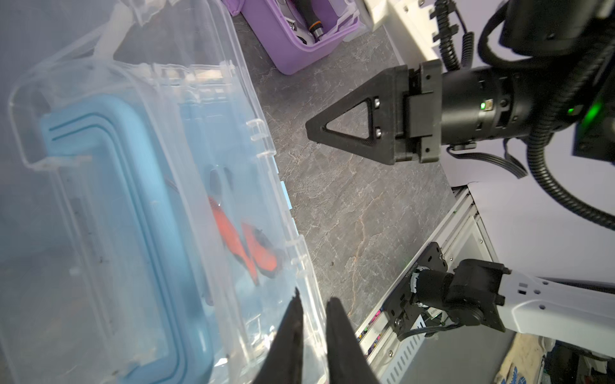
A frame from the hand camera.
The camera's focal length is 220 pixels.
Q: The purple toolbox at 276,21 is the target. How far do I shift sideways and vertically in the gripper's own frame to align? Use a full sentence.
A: It's 4.3 cm to the left and 14.5 cm up in the gripper's frame.
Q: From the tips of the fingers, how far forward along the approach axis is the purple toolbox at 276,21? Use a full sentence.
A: Counting only the direction the gripper points, the purple toolbox at 276,21 is ahead of the jaw tips by 28.8 cm.
